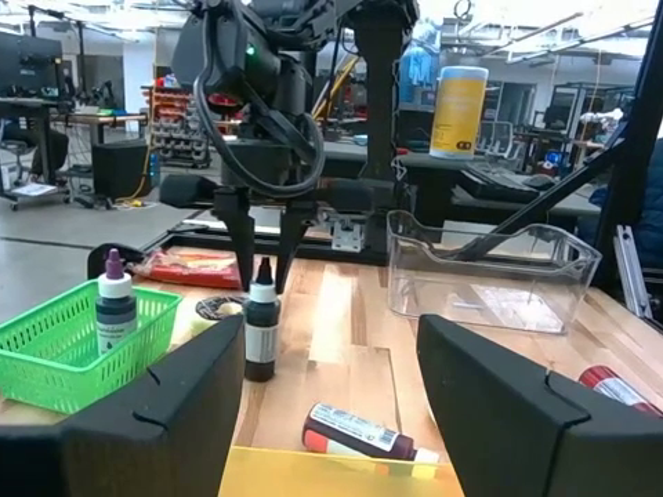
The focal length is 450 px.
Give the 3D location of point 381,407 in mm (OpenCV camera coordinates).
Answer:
(44, 142, 403)

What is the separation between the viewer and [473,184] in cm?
113.2

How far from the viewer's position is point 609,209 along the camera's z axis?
28.82 inches

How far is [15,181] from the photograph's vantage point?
4.012 meters

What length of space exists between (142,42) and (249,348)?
17.633 feet

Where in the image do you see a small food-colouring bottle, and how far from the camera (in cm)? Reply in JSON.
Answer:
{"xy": [260, 332], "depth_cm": 40.5}

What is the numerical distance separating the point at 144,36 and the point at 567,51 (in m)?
4.251

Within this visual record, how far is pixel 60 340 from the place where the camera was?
42.3 centimetres

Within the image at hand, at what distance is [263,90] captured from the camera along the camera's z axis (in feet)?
1.158

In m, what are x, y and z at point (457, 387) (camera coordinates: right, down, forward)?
(0.024, 0.027, 0.088)

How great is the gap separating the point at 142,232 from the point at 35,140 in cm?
145.6

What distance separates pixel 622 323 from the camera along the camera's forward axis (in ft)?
2.076

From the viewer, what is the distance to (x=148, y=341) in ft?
1.319

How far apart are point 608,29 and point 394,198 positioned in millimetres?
4508

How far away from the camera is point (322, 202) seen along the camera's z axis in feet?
1.274

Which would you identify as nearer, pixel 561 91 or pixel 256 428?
pixel 256 428

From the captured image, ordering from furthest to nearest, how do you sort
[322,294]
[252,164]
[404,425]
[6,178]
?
[6,178]
[322,294]
[404,425]
[252,164]
